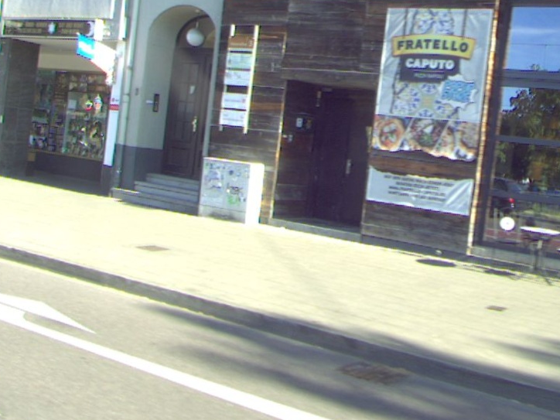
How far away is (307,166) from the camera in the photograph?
558 inches

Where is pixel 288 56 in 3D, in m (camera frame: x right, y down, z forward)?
(0.15, -2.58, 13.25)

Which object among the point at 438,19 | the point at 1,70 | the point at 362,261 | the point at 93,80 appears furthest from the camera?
the point at 93,80

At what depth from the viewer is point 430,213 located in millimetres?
11633

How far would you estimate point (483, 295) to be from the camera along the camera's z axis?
29.9ft

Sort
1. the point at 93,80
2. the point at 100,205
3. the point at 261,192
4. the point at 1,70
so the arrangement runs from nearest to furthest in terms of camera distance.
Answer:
the point at 261,192, the point at 100,205, the point at 1,70, the point at 93,80

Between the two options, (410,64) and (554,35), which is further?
(554,35)

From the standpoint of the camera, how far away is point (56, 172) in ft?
69.2

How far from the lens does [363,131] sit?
13.7 m

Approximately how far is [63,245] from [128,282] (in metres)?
2.10

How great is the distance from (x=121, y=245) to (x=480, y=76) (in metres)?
5.64

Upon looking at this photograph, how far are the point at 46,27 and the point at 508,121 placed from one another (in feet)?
32.9

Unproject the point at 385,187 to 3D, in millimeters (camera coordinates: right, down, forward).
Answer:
(1706, -346, 12114)

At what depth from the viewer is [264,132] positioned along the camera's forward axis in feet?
44.6

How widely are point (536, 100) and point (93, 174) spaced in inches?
444

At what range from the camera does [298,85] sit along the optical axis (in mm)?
13558

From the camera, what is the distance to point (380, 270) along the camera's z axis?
1011 centimetres

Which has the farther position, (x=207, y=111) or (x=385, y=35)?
(x=207, y=111)

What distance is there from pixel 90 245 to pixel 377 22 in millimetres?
5621

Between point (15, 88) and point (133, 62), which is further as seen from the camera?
point (15, 88)

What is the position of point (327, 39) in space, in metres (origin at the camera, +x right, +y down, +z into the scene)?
(0.82, -2.78, 12.77)

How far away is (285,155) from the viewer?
13.6m

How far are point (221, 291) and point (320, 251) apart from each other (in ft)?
11.6
